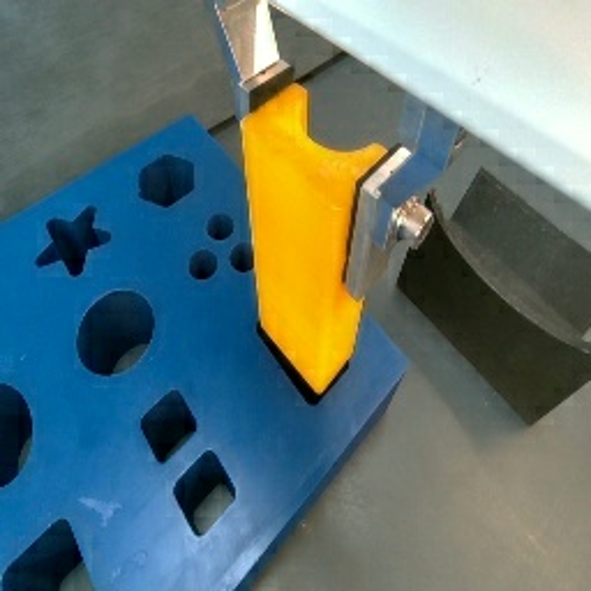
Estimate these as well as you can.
the board near (139, 382) range from camera = 7.7 in.
estimated 3D distance, the point at (555, 280) to the board near (139, 382) = 11.9 in.
farther target (the point at (51, 324), the point at (552, 428)) = The point at (552, 428).
camera depth of the point at (582, 361) = 7.8 in.
depth reading for the point at (555, 280) = 11.0 in.
